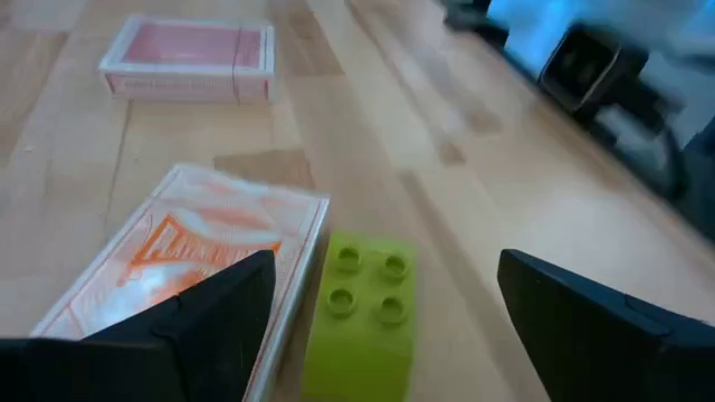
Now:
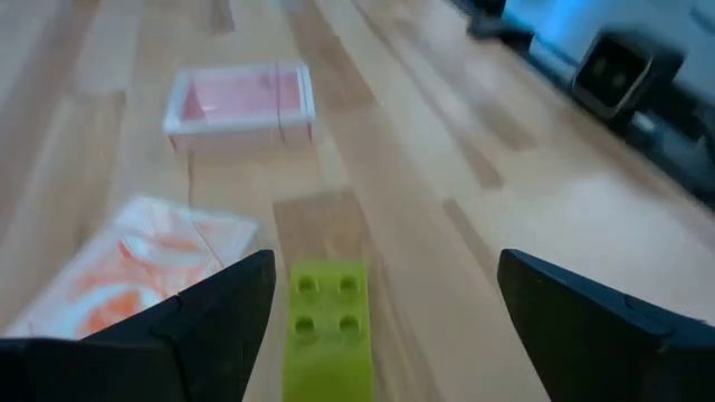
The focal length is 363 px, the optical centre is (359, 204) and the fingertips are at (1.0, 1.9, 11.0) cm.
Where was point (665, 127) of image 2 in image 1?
[625, 122]
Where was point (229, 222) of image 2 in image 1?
[160, 171]
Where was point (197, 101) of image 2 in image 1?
[145, 44]
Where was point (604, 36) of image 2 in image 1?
[575, 27]
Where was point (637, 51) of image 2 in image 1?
[605, 43]
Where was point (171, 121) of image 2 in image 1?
[111, 59]
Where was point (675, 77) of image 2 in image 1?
[640, 73]
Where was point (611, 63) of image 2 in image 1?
[580, 55]
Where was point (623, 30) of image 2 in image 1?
[594, 24]
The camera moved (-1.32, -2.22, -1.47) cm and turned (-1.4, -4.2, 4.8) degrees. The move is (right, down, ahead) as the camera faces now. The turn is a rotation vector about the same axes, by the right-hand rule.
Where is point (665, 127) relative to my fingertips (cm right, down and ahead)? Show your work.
Match in image 1: (625, 122)
Lens distortion: small
With the camera's turn undone = (625, 122) rotated by (1.4, 4.2, -4.8) degrees = (661, 83)
Disparity in y = 83 - 127 = -44 px
Pixels from centre = 83 - 204 = -121 px
Depth = (focal length * move down - pixels from centre * move ahead) / disparity = (363 * (-2.22) - (-121) * (-1.47)) / (-44) = (-805.86 - 177.87) / (-44) = -983.73 / (-44) = 22.4 cm
Right of the camera ~ 19.1 cm
Down from the camera ~ -4.8 cm
From the fingertips = (right, down, depth) - fingertips = (19.1, -4.8, 22.4) - (1.0, 1.9, 11.0) = (18.1, -6.7, 11.4) cm
Would closing now pinch that exact spot? no
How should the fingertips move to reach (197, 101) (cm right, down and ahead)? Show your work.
Match in image 1: (145, 44)
Lens distortion: small
With the camera's turn undone = (145, 44) rotated by (1.4, 4.2, -4.8) degrees = (165, 57)
Disparity in y = 57 - 101 = -44 px
Pixels from centre = 57 - 204 = -147 px
Depth = (focal length * move down - pixels from centre * move ahead) / disparity = (363 * (-2.22) - (-147) * (-1.47)) / (-44) = (-805.86 - 216.09) / (-44) = -1021.95 / (-44) = 23.2 cm
Right of the camera ~ -10.5 cm
Down from the camera ~ -6.7 cm
From the fingertips = (right, down, depth) - fingertips = (-10.5, -6.7, 23.2) - (1.0, 1.9, 11.0) = (-11.5, -8.6, 12.2) cm
Would closing now pinch that exact spot? no
